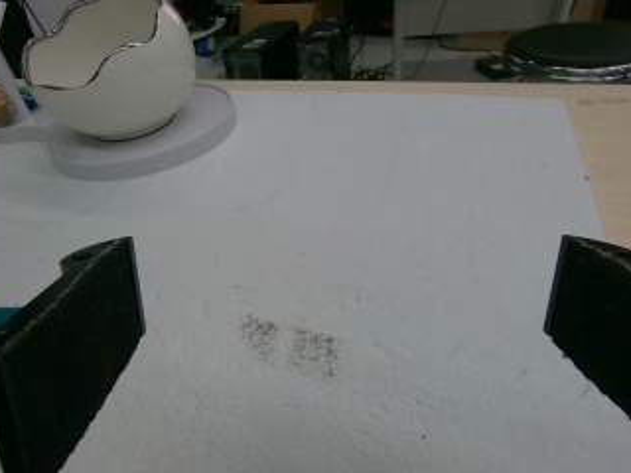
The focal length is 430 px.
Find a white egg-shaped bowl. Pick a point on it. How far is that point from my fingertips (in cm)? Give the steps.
Where the fingertips would meet: at (331, 260), depth ≈ 11.2 cm
White egg-shaped bowl: at (111, 67), depth ≈ 29.9 cm
Ahead = object depth - fingertip depth = 29.9 - 11.2 = 18.7 cm
Right of the fingertips ≈ -13.9 cm
Down from the fingertips ≈ -12.4 cm
Distance = √(ahead² + right² + down²) = √(18.7² + (-13.9)² + (-12.4)²) = 26.4 cm
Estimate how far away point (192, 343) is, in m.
0.205
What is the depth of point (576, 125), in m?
0.358
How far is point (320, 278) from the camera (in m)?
0.229
